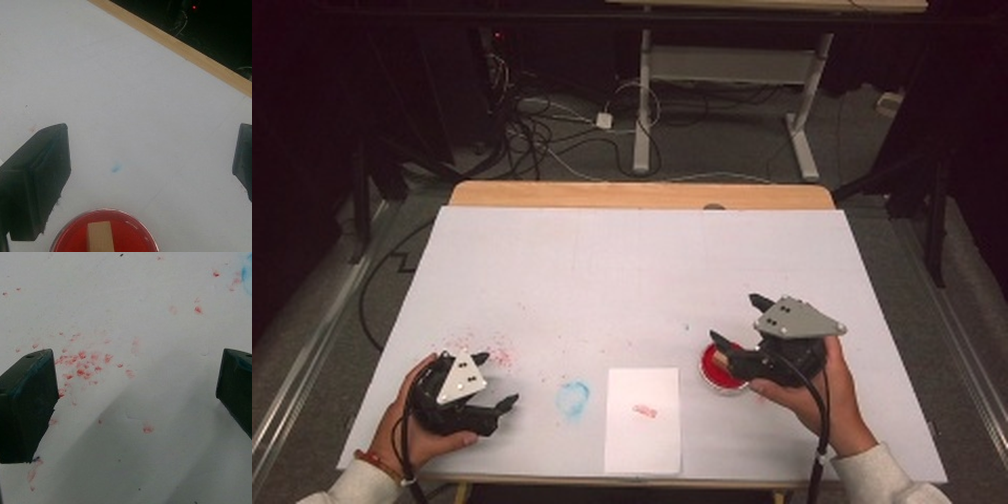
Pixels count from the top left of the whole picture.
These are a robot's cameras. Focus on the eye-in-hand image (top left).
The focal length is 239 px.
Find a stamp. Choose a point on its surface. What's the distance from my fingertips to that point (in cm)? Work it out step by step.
Where the fingertips would meet: pixel (152, 149), depth ≈ 11.2 cm
Stamp: pixel (100, 242), depth ≈ 14.9 cm
Forward = object depth - fingertip depth = 14.9 - 11.2 = 3.7 cm
Right of the fingertips ≈ -2.9 cm
Down from the fingertips ≈ 6.1 cm
Distance = sqrt(forward^2 + right^2 + down^2) = sqrt(3.7^2 + (-2.9)^2 + 6.1^2) = 7.7 cm
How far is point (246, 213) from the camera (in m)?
0.233
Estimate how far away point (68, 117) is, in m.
0.266
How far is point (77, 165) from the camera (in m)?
0.226
